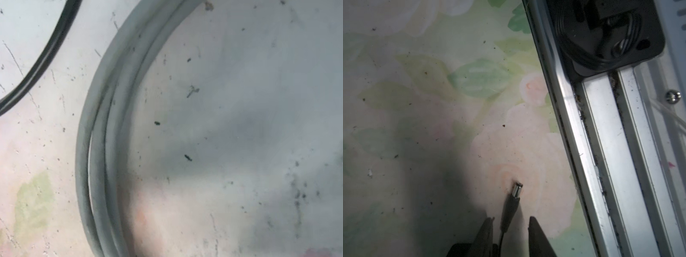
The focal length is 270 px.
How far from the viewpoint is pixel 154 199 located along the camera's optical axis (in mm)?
128

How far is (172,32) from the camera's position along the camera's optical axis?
128 millimetres

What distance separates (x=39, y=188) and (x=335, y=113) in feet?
0.49

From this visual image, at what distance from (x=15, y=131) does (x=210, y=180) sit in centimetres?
11.9

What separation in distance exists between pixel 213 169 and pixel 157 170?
1.00 inches

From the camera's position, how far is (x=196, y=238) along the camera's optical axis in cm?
12.2

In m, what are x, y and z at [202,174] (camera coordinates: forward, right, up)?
(0.123, 0.013, -0.020)

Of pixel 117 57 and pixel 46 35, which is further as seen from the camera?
pixel 46 35

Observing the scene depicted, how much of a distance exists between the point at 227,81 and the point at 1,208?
0.15 meters

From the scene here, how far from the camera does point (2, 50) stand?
0.16 m

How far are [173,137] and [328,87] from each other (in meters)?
0.06

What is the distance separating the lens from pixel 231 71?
0.12 meters

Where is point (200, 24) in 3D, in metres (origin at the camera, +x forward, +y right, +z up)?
(0.126, 0.011, 0.039)

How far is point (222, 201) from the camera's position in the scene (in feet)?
0.40

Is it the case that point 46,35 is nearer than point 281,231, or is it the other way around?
point 281,231

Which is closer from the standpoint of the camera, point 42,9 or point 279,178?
point 279,178

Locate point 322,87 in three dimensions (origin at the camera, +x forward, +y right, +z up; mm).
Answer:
(115, 54, 12)

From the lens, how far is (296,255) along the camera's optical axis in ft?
0.37

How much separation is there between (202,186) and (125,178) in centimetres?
3.8

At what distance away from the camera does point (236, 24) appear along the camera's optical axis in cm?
12.3

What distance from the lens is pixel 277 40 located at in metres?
0.12
